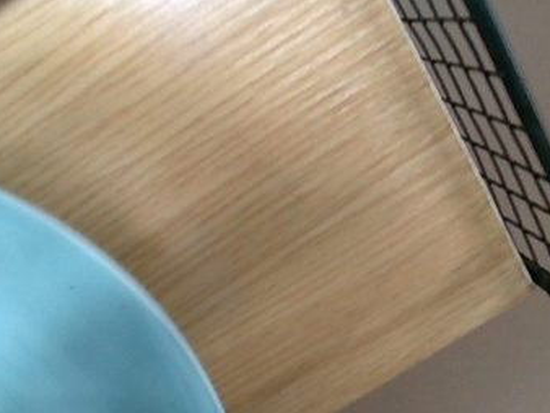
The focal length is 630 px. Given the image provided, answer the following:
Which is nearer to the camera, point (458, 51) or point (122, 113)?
point (122, 113)

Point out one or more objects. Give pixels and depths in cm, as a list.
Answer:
- board (246,160): 16.8 cm

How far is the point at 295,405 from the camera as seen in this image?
0.19 meters

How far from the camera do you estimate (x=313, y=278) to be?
0.586ft

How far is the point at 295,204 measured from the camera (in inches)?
6.78

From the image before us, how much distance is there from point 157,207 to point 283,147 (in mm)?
37

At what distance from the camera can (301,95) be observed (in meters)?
0.17

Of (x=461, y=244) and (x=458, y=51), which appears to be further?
(x=458, y=51)

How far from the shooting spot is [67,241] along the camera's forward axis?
0.15m

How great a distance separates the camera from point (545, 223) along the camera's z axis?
359 mm

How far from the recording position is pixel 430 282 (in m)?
0.18

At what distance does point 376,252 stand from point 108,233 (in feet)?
0.24

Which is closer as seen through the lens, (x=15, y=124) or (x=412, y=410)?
(x=15, y=124)

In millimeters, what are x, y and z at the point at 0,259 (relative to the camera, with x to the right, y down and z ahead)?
(-64, 13, 148)

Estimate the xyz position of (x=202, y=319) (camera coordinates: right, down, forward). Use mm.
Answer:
(-21, 33, 179)

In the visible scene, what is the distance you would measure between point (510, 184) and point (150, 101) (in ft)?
0.82

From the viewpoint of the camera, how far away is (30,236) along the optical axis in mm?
146
